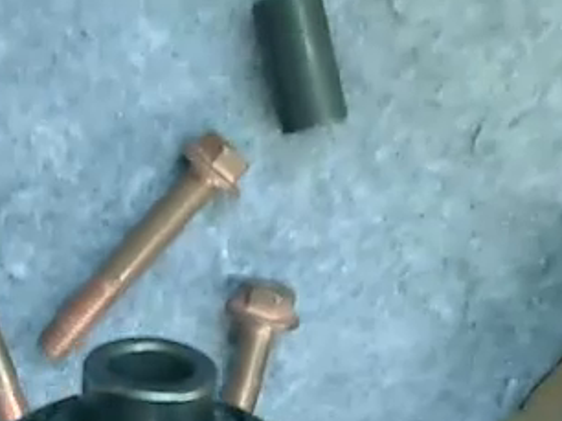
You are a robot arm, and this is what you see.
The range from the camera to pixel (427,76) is 236 mm.
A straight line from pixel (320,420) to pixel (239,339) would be 37 mm long.
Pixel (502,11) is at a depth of 237 mm.
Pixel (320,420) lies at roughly 241 mm from the camera.
